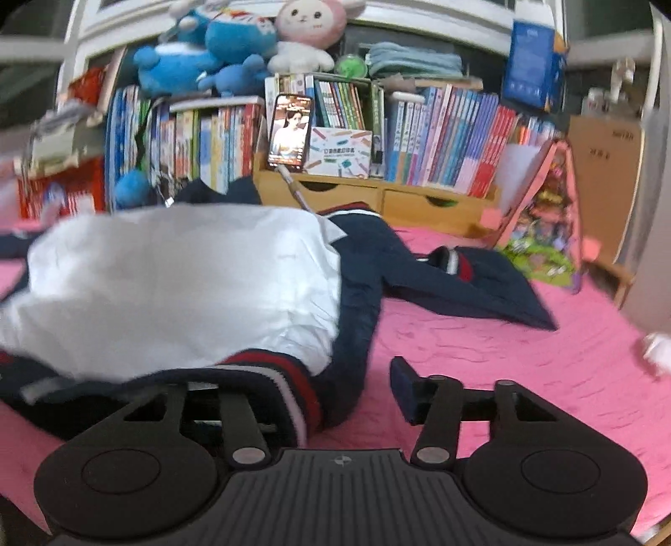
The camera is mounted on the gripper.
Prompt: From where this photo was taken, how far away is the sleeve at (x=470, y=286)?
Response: Maybe 31.3 centimeters.

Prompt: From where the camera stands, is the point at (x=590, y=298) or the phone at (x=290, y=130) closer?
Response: I'd say the point at (x=590, y=298).

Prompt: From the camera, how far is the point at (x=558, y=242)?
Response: It's roughly 40.8 centimeters from the lens.

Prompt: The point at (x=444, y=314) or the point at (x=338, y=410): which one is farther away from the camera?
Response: The point at (x=444, y=314), it's more distant.

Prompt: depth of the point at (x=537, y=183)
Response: 38.6 centimeters, roughly.

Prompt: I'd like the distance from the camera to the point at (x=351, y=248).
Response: Depth: 31.4 centimeters.

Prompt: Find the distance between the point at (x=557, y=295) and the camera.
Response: Maybe 40.1 centimeters.

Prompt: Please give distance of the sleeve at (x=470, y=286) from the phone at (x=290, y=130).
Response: The distance is about 45.5 centimeters.

